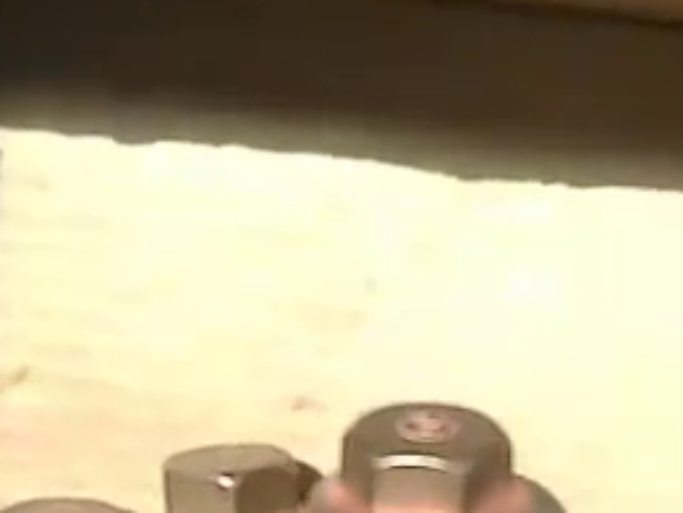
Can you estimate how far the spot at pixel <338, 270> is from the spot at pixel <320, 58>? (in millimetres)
around 24 mm
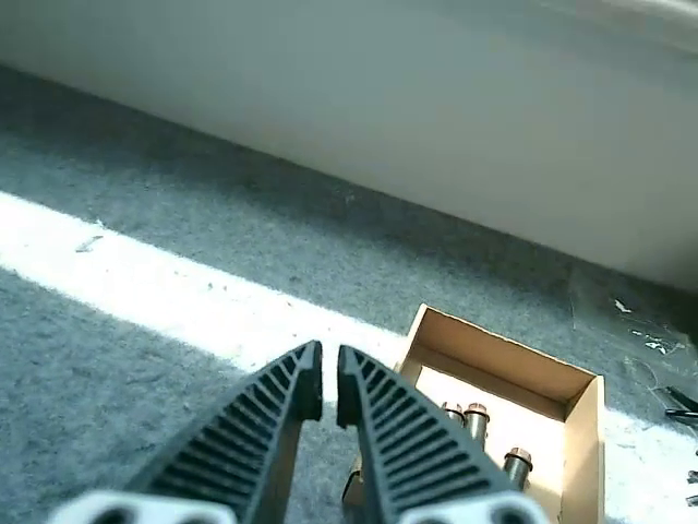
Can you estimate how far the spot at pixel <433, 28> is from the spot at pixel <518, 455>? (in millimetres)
around 363 mm
